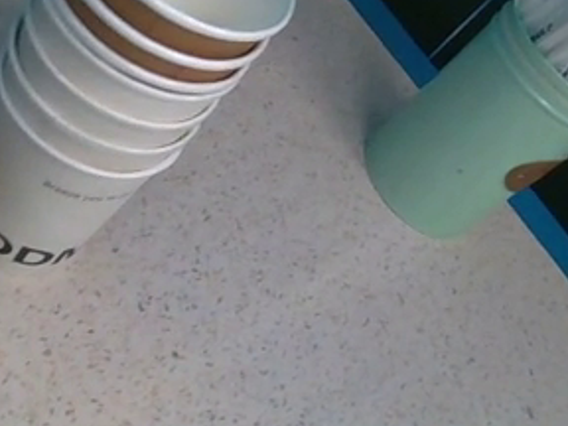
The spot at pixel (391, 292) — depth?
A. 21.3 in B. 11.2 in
A
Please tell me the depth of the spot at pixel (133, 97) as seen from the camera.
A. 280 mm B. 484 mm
A
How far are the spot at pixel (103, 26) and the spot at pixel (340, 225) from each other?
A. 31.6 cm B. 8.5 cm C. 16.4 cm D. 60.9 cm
A
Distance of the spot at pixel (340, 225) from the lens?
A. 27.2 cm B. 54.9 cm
B
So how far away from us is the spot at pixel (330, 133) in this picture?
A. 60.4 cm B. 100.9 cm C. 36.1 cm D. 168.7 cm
A
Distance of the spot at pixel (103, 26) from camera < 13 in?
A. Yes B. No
A
